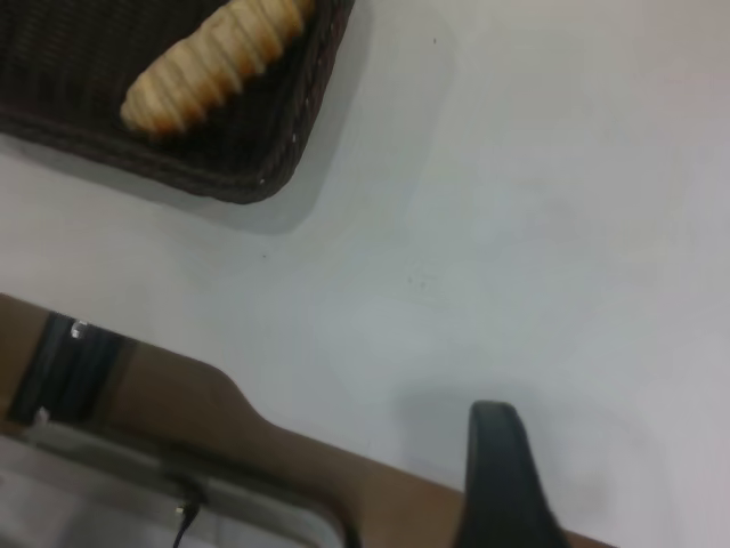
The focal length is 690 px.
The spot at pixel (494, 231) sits 49.4 cm from the camera.
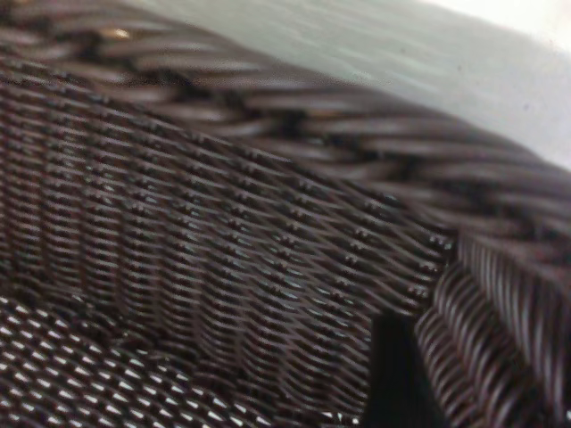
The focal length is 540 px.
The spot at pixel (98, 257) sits 25.9 cm from the camera.
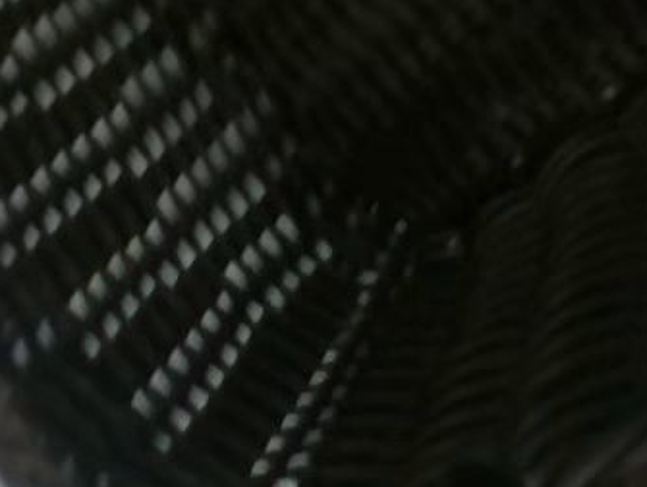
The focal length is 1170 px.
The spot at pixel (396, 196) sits 25.9 cm from the camera.
